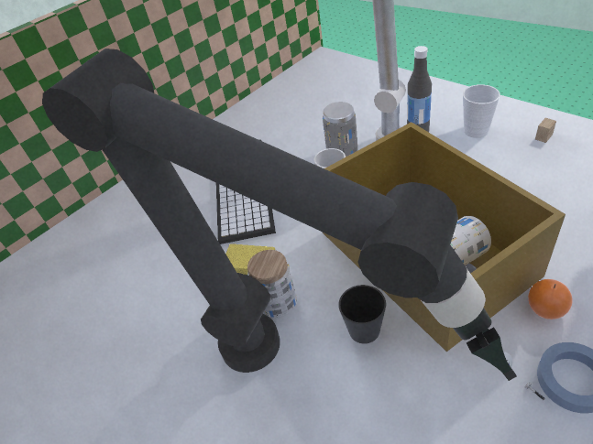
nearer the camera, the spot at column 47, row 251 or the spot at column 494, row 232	The spot at column 494, row 232
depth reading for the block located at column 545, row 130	118 centimeters
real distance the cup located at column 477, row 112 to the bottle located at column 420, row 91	15 centimeters
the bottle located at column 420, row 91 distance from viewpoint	120 centimeters
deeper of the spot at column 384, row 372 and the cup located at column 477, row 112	The cup located at column 477, row 112
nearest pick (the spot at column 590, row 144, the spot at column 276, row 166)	The spot at column 276, row 166
